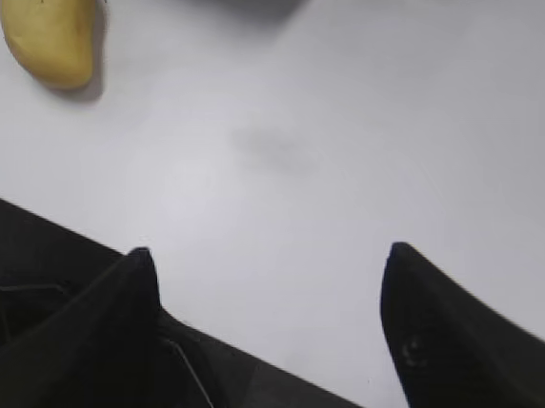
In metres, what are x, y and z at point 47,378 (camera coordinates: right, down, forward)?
(-0.033, 0.025, 0.070)

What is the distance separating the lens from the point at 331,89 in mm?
348

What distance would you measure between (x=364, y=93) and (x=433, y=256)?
12.8cm

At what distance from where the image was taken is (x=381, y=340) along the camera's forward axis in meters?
0.30

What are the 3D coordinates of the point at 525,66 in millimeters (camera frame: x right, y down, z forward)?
(189, -103, 347)

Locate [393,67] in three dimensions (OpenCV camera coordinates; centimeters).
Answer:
(9.2, -10.4, 35.0)

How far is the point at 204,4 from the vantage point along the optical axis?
1.201ft

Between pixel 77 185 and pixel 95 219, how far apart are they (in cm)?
2.9

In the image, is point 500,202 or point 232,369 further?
point 232,369

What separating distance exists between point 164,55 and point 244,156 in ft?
0.34

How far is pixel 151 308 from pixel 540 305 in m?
0.28

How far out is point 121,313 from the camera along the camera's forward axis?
9.8cm

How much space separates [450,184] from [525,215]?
54mm

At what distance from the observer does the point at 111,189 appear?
334 millimetres

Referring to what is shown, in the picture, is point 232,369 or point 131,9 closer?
point 131,9

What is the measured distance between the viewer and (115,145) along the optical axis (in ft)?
1.12

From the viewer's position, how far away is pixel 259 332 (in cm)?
30.7

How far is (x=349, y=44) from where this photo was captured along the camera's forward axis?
0.35 meters

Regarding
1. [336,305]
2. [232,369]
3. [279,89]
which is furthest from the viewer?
[232,369]

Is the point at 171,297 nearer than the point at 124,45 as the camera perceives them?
Yes

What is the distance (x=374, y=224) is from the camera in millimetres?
324

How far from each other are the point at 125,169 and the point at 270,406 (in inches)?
32.57

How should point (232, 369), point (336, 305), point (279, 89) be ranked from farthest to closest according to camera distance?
point (232, 369), point (279, 89), point (336, 305)
